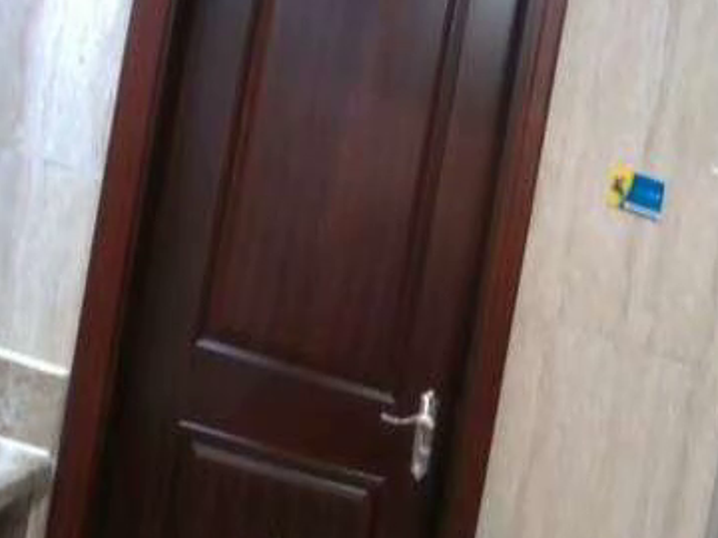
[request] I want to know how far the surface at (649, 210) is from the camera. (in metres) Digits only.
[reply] 1.28
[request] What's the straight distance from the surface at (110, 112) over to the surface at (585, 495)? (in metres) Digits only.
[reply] 1.06
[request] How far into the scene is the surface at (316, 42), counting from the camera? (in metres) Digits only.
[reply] 1.37
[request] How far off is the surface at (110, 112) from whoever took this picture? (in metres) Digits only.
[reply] 1.26
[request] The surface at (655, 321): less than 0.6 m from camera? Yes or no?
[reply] no
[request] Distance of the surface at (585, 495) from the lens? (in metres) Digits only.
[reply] 1.23
